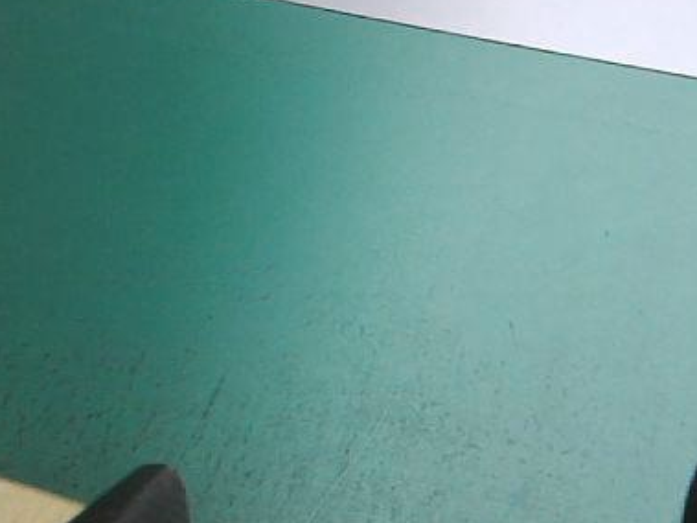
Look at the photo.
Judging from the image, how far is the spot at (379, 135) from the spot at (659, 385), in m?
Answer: 0.236
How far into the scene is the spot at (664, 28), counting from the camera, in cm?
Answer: 63.2
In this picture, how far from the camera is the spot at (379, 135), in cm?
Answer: 59.2
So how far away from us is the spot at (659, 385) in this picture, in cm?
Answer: 48.9
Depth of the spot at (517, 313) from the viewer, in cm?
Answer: 51.7
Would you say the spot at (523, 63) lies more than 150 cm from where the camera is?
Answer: no
